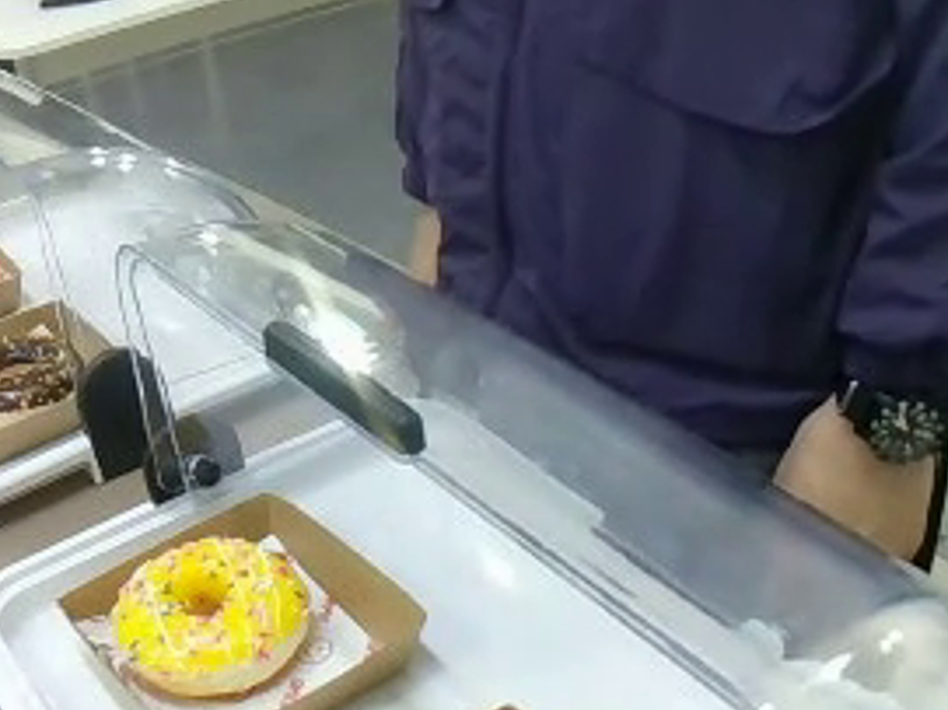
(1) How wide does the yellow donut at x=215, y=617 measure?
(1) 13.1 inches
(2) 3.7 inches
(3) 2.0 inches
(4) 7.0 inches
Solution: 2
(2) Give me the depth of the yellow donut at x=215, y=617.
(1) 23.0 inches
(2) 10.1 inches
(3) 15.3 inches
(4) 6.7 inches
Solution: 1
